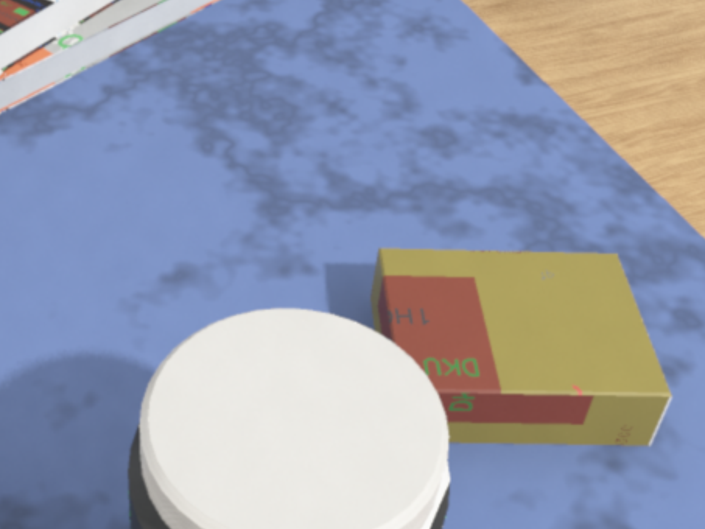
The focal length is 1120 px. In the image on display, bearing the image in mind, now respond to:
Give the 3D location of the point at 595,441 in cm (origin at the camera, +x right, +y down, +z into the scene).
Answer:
(8.3, 6.0, 39.8)

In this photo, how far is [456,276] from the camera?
41.3cm

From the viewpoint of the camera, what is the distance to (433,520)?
0.278m

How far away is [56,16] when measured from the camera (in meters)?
0.512

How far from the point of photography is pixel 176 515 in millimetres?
256

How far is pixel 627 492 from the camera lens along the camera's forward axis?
388 mm

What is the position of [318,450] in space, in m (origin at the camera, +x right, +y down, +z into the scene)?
(-0.008, 0.043, 0.267)

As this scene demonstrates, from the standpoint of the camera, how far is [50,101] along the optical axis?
510mm

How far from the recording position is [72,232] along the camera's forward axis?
448 mm

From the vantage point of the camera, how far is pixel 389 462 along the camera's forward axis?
26.7cm

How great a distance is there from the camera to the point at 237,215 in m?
0.467
